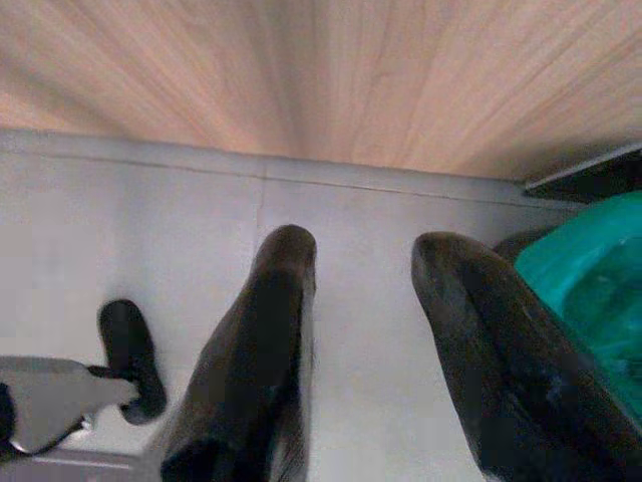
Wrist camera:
Prompt: How far away from the viewer does pixel x=93, y=231 sit? Roughly is fine.
Response: 659 millimetres.

Prompt: How far away from the viewer does pixel x=185, y=263 sit? Roughly is fine.
Response: 652 millimetres.

Prompt: How far away from the viewer does pixel x=425, y=14 sit? Roughly is fine.
Response: 235 millimetres.

Prompt: How far away from the viewer does pixel x=177, y=279 sit? Roughly is fine.
Response: 651 millimetres.

Prompt: How far away from the viewer does pixel x=508, y=200 sit? Roughly is fine.
Response: 635 millimetres.

